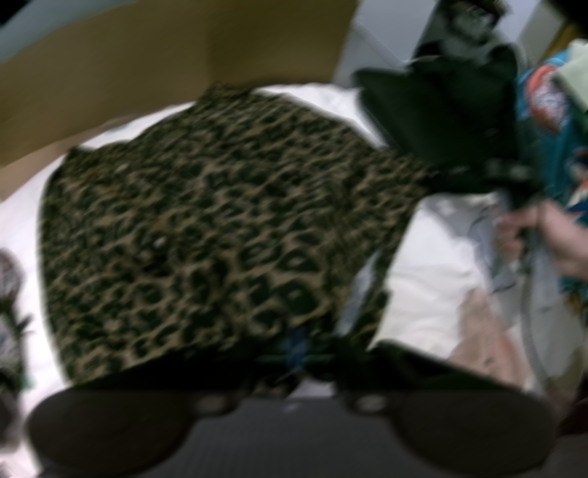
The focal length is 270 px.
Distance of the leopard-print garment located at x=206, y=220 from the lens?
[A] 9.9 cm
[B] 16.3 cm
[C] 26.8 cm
C
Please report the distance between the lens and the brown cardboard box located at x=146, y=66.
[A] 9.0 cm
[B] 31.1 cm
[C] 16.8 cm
B
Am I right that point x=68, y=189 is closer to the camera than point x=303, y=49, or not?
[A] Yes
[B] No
A
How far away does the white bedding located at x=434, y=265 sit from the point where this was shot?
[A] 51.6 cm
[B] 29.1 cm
B
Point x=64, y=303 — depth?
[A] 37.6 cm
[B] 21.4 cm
B
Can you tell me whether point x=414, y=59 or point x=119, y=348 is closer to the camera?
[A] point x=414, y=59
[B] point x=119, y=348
B
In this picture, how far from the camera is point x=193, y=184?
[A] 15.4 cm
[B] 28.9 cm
B
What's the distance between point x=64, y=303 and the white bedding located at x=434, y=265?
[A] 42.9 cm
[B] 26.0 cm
A
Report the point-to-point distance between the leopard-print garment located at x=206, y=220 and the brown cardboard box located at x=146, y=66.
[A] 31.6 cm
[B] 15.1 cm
A
